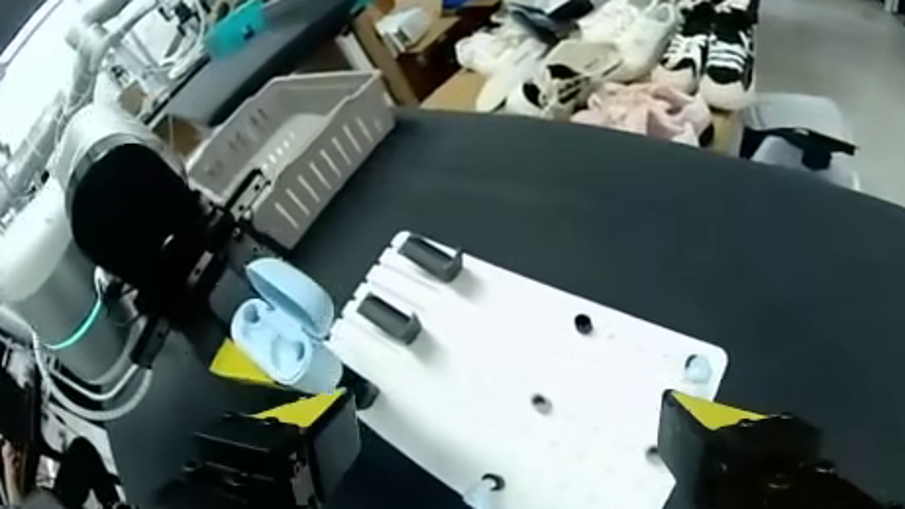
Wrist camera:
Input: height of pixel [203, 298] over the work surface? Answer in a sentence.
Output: It's 16.1 centimetres up.
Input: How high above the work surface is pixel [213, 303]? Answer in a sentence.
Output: It's 15.8 centimetres up.
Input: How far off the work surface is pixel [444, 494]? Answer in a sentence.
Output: It's 0.0 centimetres up.
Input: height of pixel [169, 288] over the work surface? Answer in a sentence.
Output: Its height is 17.6 centimetres.
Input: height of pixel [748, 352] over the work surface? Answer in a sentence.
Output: Its height is 0.0 centimetres.
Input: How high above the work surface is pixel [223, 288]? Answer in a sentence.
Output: It's 15.8 centimetres up.
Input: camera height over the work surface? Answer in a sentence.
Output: It's 26.9 centimetres up.
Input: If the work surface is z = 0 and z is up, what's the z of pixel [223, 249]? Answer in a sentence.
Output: It's 17.0 centimetres up.
